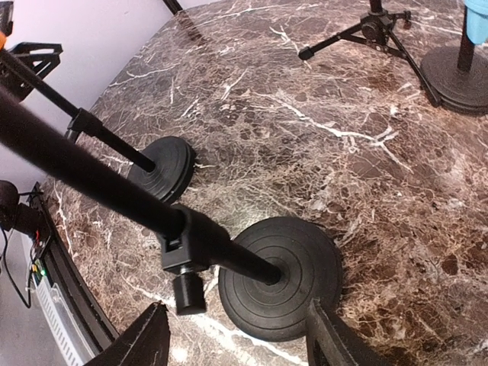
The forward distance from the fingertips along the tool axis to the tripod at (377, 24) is 0.231 m.
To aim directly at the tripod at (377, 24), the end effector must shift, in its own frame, up.
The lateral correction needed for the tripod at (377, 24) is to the right.
